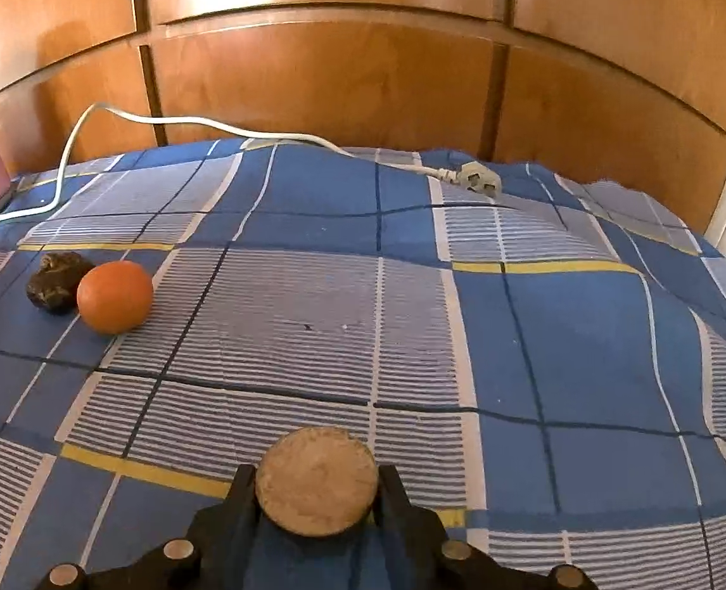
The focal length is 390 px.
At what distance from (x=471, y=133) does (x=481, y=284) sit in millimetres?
258

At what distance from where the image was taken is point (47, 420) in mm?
125

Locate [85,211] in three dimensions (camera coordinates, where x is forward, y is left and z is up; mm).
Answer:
(279, 240, 88)

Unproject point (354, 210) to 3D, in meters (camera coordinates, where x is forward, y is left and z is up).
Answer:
(0.271, 0.005, 0.060)

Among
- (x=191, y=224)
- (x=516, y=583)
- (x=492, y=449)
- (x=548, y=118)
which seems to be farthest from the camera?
(x=548, y=118)

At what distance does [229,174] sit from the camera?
320 millimetres

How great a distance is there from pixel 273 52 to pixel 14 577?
1.509 ft

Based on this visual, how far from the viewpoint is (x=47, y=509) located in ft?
0.304

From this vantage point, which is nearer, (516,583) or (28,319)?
(516,583)

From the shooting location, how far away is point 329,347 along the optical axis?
0.174 meters

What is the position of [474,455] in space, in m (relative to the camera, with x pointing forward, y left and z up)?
(0.135, -0.044, -0.059)

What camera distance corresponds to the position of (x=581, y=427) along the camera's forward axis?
0.149 meters

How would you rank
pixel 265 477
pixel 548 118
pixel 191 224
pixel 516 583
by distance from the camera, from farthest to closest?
1. pixel 548 118
2. pixel 191 224
3. pixel 265 477
4. pixel 516 583

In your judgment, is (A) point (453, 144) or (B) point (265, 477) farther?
(A) point (453, 144)

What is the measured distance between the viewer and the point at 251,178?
12.23 inches

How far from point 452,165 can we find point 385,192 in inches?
5.55

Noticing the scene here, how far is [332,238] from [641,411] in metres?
0.207

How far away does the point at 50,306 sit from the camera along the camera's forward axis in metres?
0.171

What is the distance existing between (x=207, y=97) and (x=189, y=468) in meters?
0.408

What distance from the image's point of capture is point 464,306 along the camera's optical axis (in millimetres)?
204

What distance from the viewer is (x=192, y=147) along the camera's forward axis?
369 millimetres

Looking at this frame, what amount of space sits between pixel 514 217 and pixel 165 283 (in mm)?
218

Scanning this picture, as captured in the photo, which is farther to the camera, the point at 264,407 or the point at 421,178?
the point at 421,178
